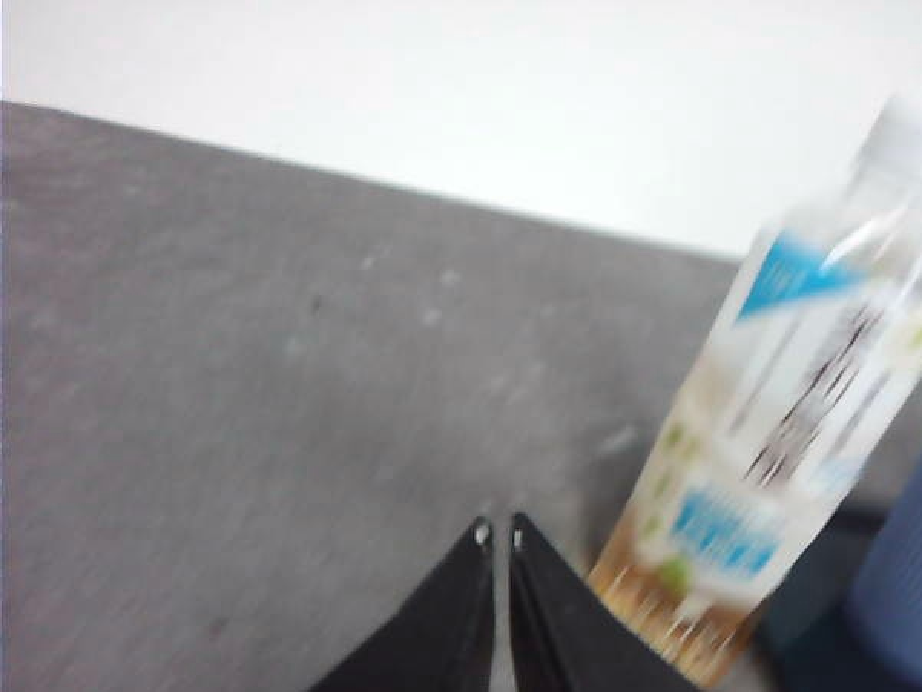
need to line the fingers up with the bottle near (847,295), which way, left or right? Looks like right.
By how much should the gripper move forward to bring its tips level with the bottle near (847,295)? The bottle near (847,295): 81 mm.
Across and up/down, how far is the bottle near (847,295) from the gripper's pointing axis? The gripper should go 93 mm to the right and 23 mm up.
